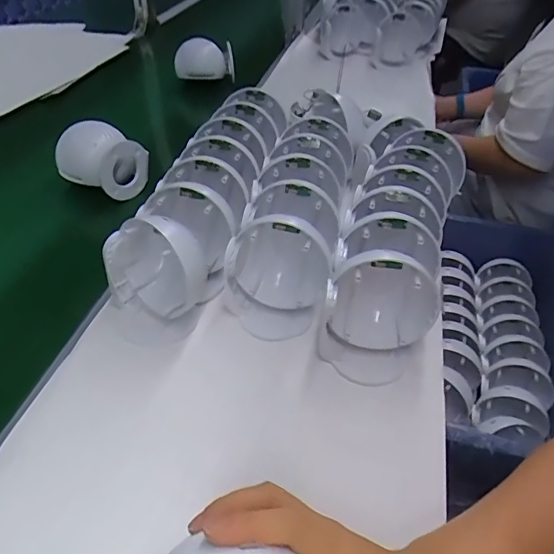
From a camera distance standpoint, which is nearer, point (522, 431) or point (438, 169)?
point (438, 169)

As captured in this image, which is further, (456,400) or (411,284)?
(456,400)

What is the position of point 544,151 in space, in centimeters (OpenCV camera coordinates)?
(46.6, -21.9, 83.2)

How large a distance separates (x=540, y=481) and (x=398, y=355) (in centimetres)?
16.7

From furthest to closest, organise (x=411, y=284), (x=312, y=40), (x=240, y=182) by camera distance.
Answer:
(x=312, y=40) > (x=240, y=182) > (x=411, y=284)

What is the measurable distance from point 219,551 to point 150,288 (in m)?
0.339

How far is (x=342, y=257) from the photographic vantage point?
0.507 metres

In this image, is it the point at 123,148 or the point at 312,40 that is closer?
the point at 123,148

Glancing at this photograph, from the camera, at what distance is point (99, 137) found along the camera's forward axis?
665 mm

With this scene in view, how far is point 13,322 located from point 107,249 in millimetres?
351

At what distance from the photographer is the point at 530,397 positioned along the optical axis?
0.738 metres

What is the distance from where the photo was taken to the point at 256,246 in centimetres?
54.0

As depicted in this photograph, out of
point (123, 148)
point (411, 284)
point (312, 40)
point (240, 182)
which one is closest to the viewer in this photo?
point (411, 284)

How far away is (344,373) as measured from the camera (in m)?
0.491

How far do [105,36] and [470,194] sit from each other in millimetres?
974

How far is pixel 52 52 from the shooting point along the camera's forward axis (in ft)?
4.285

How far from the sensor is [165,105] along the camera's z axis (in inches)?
54.84

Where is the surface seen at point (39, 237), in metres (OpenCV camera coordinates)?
(-0.361, -0.060, 0.726)

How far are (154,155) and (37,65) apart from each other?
38.9 cm

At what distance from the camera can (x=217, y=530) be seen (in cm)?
23.9

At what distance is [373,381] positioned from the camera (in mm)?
480

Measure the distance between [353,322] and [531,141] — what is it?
1.813 ft

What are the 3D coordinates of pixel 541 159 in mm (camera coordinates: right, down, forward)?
(474, -210, 855)
